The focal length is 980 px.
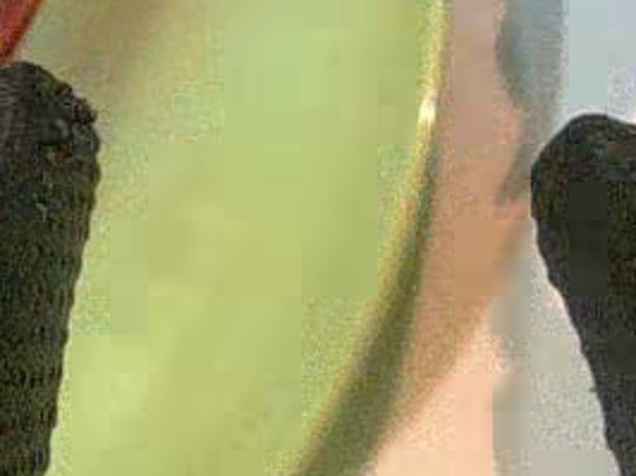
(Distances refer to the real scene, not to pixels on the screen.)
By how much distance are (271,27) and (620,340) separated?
0.14 metres

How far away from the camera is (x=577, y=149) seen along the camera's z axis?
9.9 cm

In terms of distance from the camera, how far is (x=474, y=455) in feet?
0.47

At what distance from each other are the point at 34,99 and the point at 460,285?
79mm

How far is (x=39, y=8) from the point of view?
310 millimetres

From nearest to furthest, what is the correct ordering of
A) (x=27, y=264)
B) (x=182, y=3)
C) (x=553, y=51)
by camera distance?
1. (x=27, y=264)
2. (x=553, y=51)
3. (x=182, y=3)

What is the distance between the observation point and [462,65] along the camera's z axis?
16.3 cm

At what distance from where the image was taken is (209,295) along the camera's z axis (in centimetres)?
20.2

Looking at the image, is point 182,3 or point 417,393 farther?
point 182,3

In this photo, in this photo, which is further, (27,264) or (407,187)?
(407,187)

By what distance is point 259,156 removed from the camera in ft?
0.66

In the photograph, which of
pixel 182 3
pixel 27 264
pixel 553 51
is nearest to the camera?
pixel 27 264

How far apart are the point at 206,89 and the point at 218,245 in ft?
0.14

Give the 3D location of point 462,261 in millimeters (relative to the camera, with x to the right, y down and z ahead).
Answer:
(22, 4, 152)

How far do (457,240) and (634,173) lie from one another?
65 millimetres

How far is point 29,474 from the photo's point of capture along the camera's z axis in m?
0.08

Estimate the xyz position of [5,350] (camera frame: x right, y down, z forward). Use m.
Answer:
(-0.024, 0.009, 0.075)

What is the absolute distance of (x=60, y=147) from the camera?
0.09 m

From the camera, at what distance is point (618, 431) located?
9.3cm

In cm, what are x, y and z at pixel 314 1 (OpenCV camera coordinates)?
(-0.1, -4.9, 19.8)

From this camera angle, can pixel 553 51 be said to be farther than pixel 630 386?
Yes

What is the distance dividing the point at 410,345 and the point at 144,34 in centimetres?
14.4
